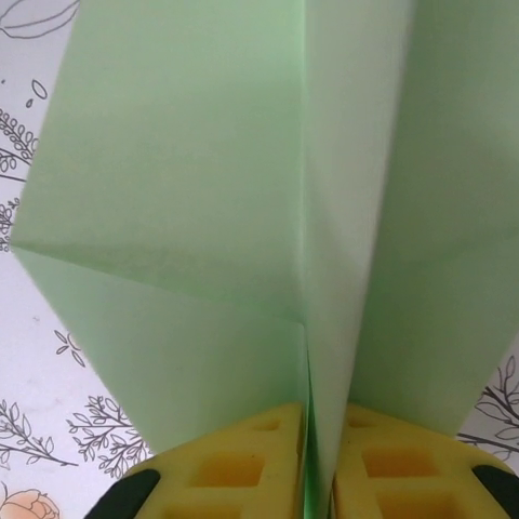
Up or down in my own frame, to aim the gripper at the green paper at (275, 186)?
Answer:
up
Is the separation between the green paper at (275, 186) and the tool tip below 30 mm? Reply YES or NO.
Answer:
NO
